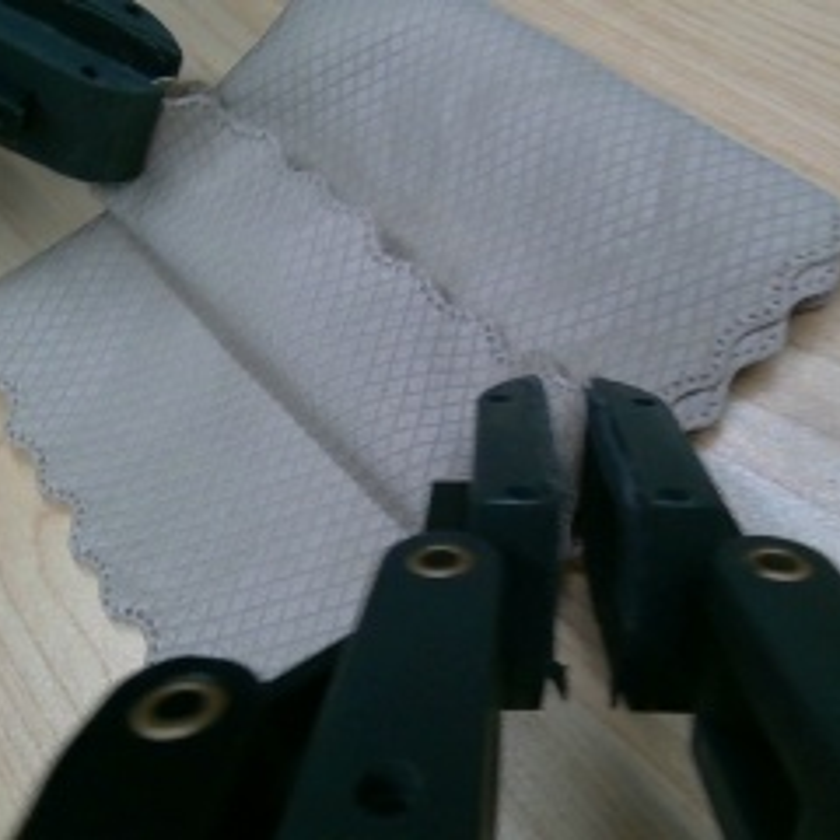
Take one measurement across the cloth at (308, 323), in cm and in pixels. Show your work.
Physical span ≈ 12.4 cm
Endpoints: (44, 476), (675, 113)
Span in the image = √((675 − 44)² + (476 − 113)²) = 728 px
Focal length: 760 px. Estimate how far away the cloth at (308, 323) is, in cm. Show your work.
Depth = focal length × physical span / span in the image = 760 × 12.4 / 728 = 12.9 cm
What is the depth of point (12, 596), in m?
0.13
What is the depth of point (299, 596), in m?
0.10
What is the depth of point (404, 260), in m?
0.13
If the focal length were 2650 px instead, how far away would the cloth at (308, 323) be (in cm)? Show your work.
Depth = focal length × physical span / span in the image = 2650 × 12.4 / 728 = 45.1 cm
